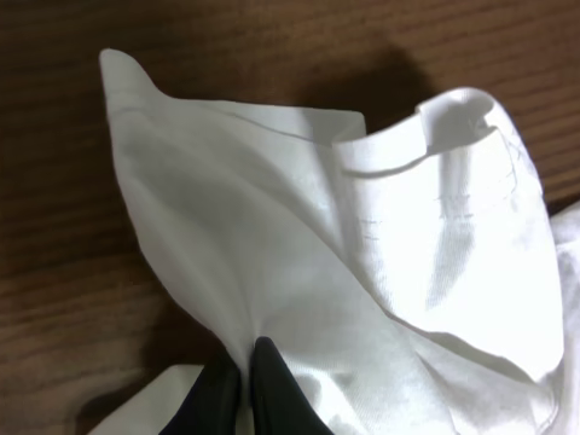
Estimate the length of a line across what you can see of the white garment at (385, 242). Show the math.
Actual size ≈ 15.1 cm
Opposite edges: (139, 242), (552, 242)
Size in the image = 552 - 139 = 413 px
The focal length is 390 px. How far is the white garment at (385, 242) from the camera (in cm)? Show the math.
Distance from the camera = focal length · actual size / size in the image = 390 · 15.1 / 413 = 14.3 cm
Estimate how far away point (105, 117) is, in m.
0.123
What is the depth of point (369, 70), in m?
0.139
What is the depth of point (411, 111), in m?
0.143
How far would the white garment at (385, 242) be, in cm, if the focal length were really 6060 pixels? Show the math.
Distance from the camera = focal length · actual size / size in the image = 6060 · 15.1 / 413 = 221.6 cm
